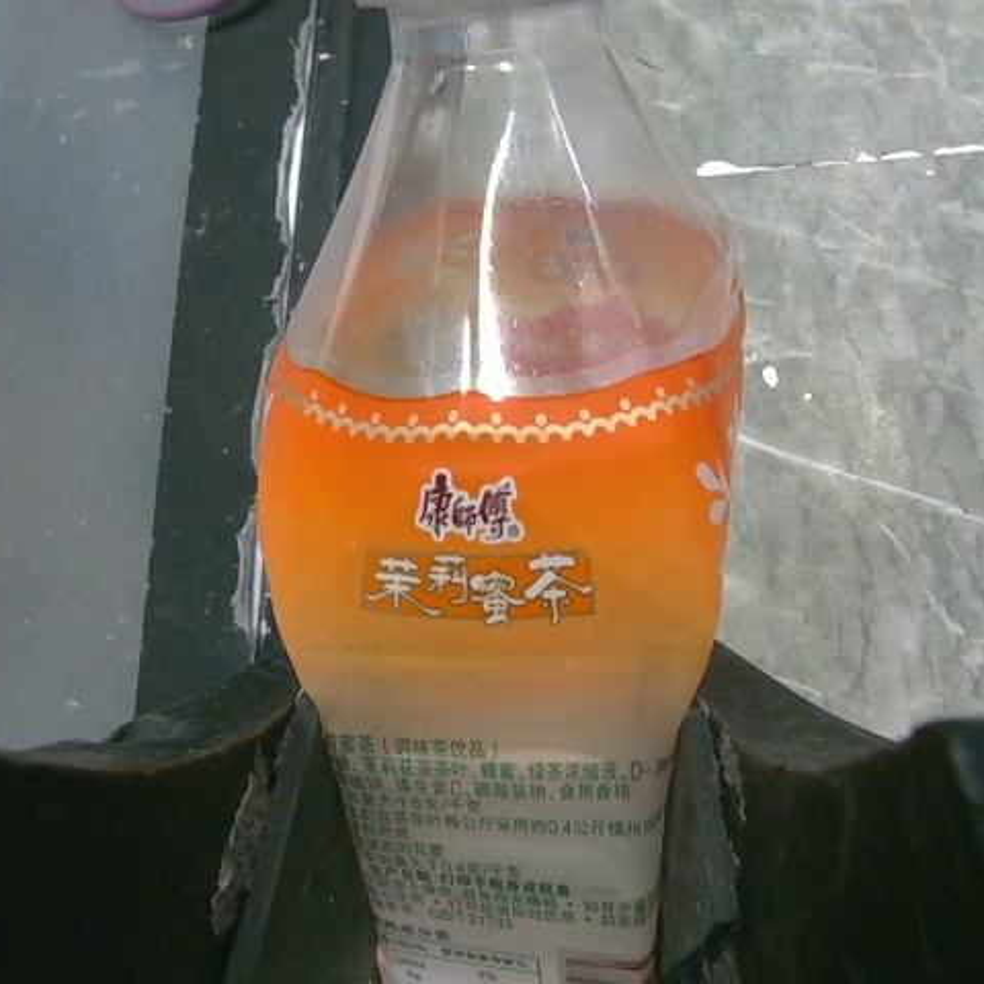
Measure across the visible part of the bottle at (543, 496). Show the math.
Real size ≈ 5.1 cm
Edge pixels: (260, 469), (728, 514)
Size in the image = √((728 − 260)² + (514 − 469)²) = 470 px
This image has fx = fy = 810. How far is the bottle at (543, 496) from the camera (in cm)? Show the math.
Depth = focal length × real size ÷ size in the image = 810 × 5.1 ÷ 470 = 8.8 cm
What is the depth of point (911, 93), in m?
0.303
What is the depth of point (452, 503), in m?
0.079
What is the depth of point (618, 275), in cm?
8.7
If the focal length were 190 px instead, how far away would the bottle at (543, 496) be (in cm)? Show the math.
Depth = focal length × real size ÷ size in the image = 190 × 5.1 ÷ 470 = 2.1 cm
